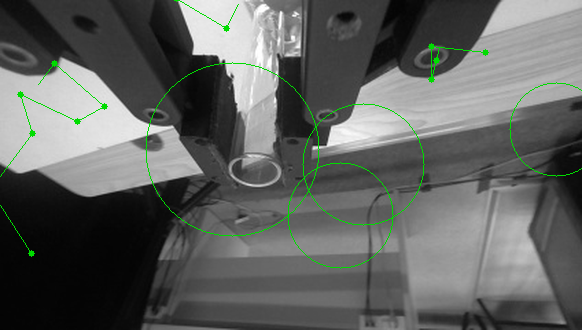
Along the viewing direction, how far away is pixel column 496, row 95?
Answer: 0.28 m.
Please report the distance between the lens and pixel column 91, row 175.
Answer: 0.48 m.
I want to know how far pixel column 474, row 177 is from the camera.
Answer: 1.40 m.
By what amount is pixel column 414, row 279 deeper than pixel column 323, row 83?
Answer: 2.47 m.
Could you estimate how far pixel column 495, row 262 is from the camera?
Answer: 2.08 m.
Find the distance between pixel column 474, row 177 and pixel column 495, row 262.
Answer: 1.08 m.
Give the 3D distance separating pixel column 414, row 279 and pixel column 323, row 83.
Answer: 2.85 m.
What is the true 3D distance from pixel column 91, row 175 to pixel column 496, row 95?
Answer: 0.57 m.
